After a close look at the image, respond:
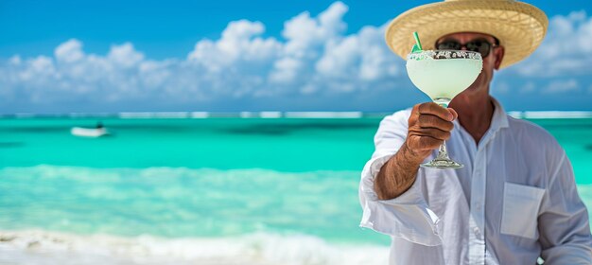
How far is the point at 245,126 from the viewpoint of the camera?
42.6 meters

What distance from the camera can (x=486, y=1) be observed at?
1.93m

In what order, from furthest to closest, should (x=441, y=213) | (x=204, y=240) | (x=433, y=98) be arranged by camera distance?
(x=204, y=240) → (x=441, y=213) → (x=433, y=98)

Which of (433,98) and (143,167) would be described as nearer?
(433,98)

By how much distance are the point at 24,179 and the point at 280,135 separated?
1745 centimetres

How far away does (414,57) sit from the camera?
1379 mm

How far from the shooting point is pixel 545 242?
6.08ft

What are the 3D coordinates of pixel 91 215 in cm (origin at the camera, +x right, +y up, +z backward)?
(-243, -98, -689)

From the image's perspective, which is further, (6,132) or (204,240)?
(6,132)

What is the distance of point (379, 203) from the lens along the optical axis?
61.1 inches

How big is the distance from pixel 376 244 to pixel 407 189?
391 centimetres

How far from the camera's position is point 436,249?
5.75 ft

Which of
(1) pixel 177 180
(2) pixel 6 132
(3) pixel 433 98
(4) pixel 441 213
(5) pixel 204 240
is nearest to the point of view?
(3) pixel 433 98

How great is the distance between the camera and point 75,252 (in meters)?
4.57

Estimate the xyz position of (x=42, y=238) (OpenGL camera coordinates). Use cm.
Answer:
(-218, -90, -496)

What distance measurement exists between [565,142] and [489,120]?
66.6 feet

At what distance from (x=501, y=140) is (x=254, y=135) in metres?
26.4

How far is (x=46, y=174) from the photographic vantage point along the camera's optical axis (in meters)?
11.3

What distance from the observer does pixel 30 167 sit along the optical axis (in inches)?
499

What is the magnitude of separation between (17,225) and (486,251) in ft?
18.9

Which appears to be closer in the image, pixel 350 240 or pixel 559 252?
pixel 559 252

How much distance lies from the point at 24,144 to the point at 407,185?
22.7 meters

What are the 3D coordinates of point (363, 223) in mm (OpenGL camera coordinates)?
(183, -247, -1569)
